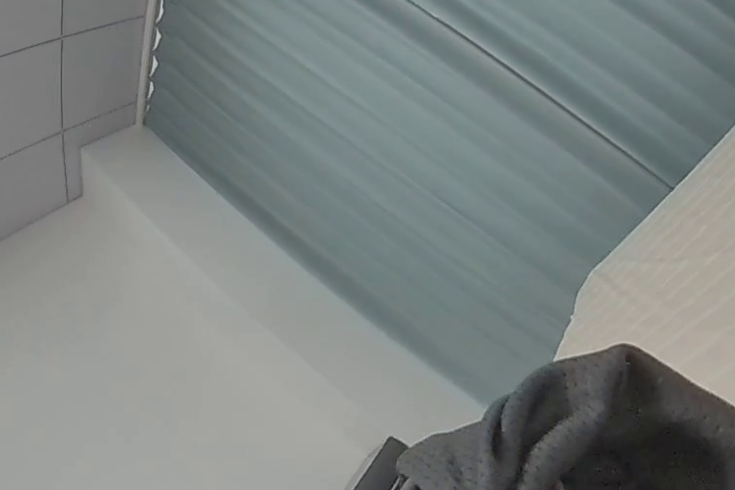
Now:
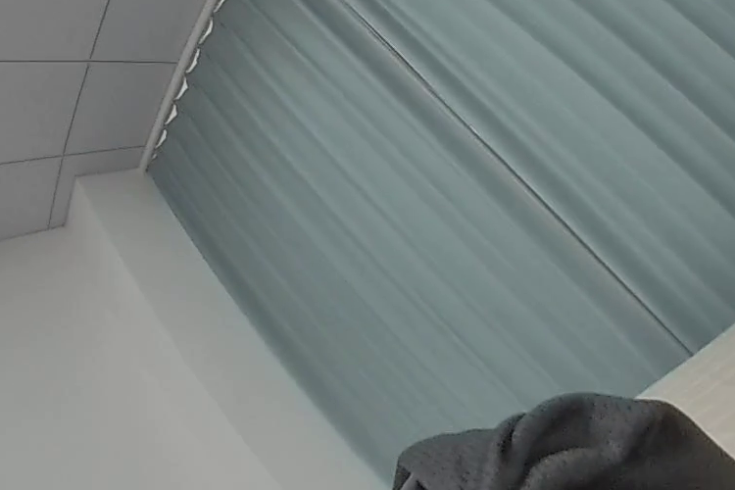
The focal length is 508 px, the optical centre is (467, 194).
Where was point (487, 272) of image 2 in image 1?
[474, 148]
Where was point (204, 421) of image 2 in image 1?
[250, 339]
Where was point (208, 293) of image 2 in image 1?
[228, 222]
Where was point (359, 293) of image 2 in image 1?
[362, 191]
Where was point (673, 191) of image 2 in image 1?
[634, 41]
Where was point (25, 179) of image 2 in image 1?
[35, 163]
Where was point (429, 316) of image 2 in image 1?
[430, 199]
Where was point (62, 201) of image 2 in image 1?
[74, 173]
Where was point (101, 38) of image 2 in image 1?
[68, 13]
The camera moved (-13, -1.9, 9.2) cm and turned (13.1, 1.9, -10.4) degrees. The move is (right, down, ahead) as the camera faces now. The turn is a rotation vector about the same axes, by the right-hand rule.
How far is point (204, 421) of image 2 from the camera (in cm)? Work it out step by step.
Match in image 1: (250, 339)
Lens distortion: too large to triangulate
Estimated depth ≈ 220.0 cm
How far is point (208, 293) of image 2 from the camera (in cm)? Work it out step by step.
Match in image 1: (228, 222)
Lens distortion: too large to triangulate
Estimated depth ≈ 256.0 cm
